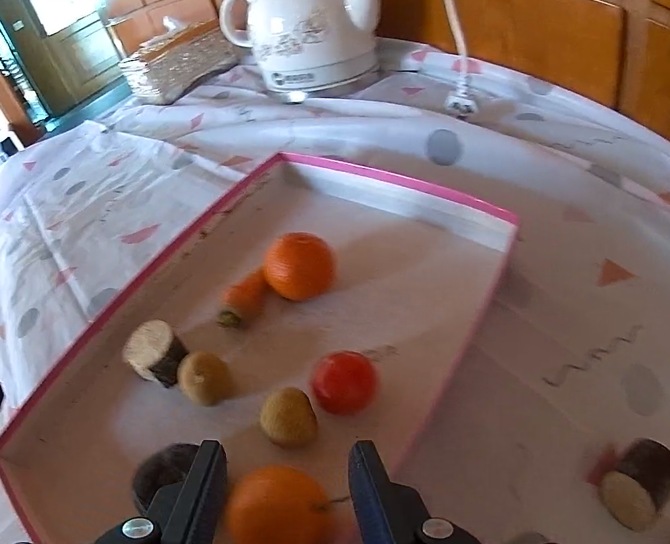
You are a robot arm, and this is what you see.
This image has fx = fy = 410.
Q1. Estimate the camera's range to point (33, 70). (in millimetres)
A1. 2901 millimetres

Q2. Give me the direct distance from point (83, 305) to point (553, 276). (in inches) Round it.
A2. 13 inches

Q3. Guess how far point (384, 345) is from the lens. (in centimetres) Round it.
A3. 21 centimetres

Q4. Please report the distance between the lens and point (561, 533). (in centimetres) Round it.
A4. 13 centimetres

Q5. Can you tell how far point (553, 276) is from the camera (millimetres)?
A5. 234 millimetres

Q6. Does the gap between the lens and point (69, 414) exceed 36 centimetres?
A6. no

